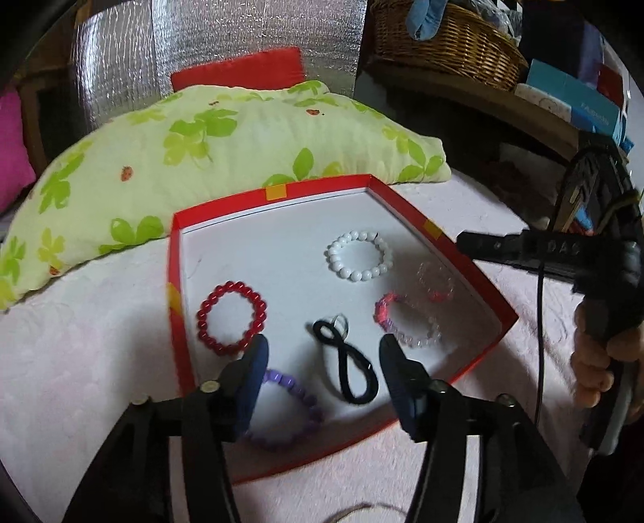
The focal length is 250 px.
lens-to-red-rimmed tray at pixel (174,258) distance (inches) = 8.0
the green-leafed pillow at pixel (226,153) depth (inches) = 9.9
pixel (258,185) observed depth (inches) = 10.9
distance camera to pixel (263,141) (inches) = 10.3
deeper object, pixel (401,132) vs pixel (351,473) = pixel (401,132)
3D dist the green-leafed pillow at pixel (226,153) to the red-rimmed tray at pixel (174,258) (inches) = 5.5
